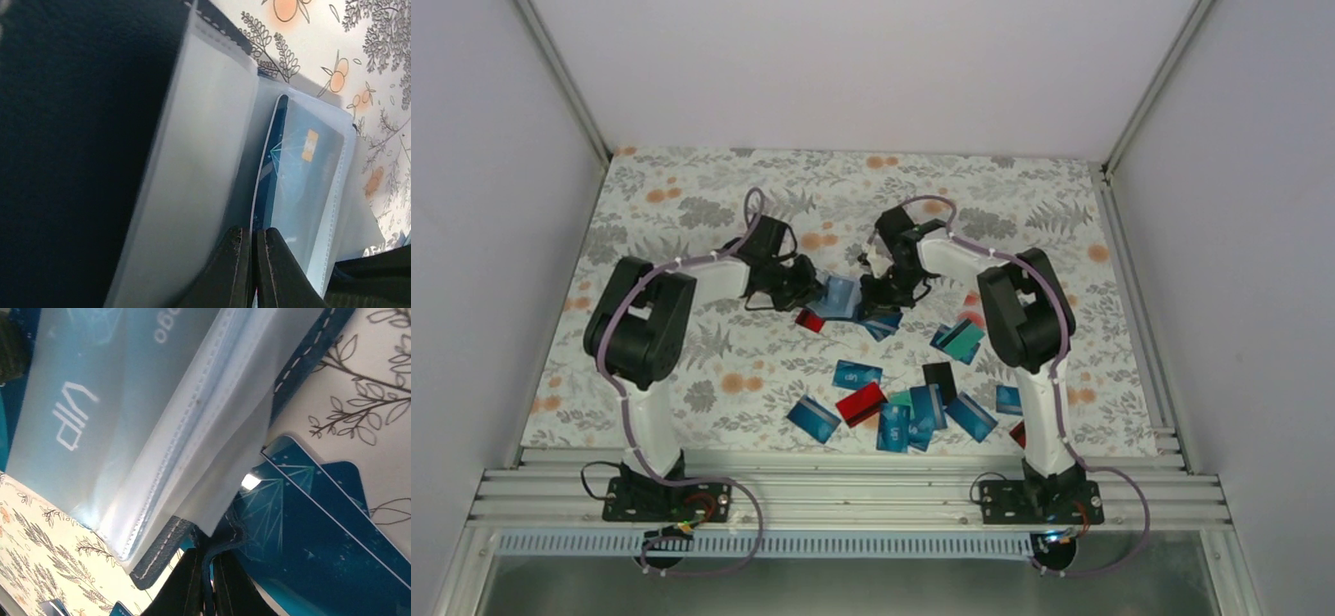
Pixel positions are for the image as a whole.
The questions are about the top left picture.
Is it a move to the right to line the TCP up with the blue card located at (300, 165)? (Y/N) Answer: Y
